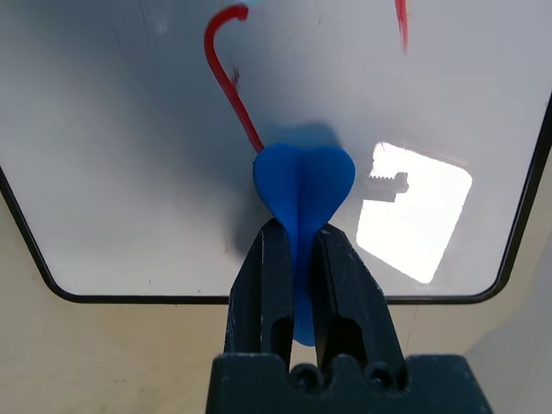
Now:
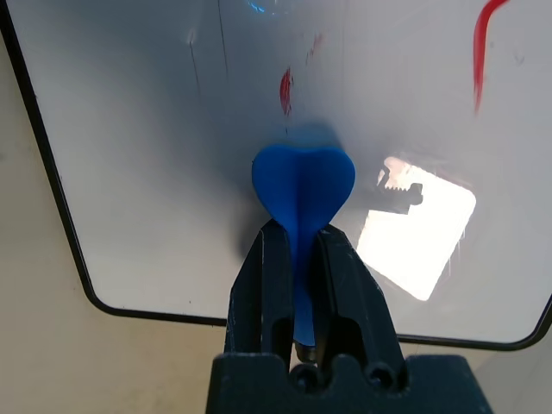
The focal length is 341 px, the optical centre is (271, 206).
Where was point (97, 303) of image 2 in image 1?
[59, 291]
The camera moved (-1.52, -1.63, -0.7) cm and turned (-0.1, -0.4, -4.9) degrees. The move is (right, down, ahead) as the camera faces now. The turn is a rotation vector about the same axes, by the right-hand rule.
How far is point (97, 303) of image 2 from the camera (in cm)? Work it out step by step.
Same point in image 1: (59, 291)
Lens distortion: small
With the camera's turn undone = (59, 291) rotated by (0.1, 0.4, 4.9) degrees = (56, 272)
Shift in x = 56 - 97 = -41 px
Pixels from centre = 56 - 271 = -215 px
Depth = (focal length * move right - pixels from centre * move ahead) / shift = (341 * (-1.52) - (-215) * (-0.7)) / (-41) = (-518.32 - 150.5) / (-41) = -668.82 / (-41) = 16.3 cm
